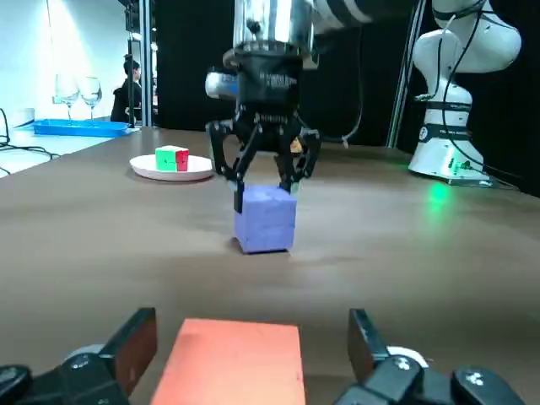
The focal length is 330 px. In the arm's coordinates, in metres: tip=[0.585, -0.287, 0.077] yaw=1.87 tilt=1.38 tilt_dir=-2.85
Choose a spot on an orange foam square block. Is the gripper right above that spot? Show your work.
Orange foam square block: pixel (224, 362)
Where the gripper would land: (252, 339)
Gap right in the image ≈ -0.012 m
Gap up in the image ≈ -0.016 m
Image right, in the arm's axes = (cos(yaw), sin(yaw)) = (cos(1.87), sin(1.87)) = (-0.295, 0.956)
Image up, in the arm's axes = (-sin(yaw), cos(yaw)) = (-0.956, -0.295)
Move = gap right × image right + gap up × image up = -0.012 × (-0.295, 0.956) + (-0.016) × (-0.956, -0.295) = (0.019, -0.007) m
Goal = tip + move = (0.585, -0.287) + (0.019, -0.007) = (0.604, -0.294) m
Length of the move = √(0.019² + (-0.007)²) = 0.02025 m
Lined up (within 0.02 m)? 0.02025 ≥ 0.02, so no
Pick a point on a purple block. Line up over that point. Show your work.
Purple block: pixel (265, 223)
Where the gripper would land: (252, 339)
Gap right in the image ≈ 0.000 m
Gap up in the image ≈ 0.213 m
Image right, in the arm's axes = (cos(yaw), sin(yaw)) = (cos(1.87), sin(1.87)) = (-0.295, 0.956)
Image up, in the arm's axes = (-sin(yaw), cos(yaw)) = (-0.956, -0.295)
Move = gap right × image right + gap up × image up = 0.000 × (-0.295, 0.956) + 0.213 × (-0.956, -0.295) = (-0.204, -0.063) m
Goal = tip + move = (0.585, -0.287) + (-0.204, -0.063) = (0.381, -0.350) m
Length of the move = √((-0.204)² + (-0.063)²) = 0.214 m
Lined up before the move (within 0.02 m)? 0.214 ≥ 0.02, so no
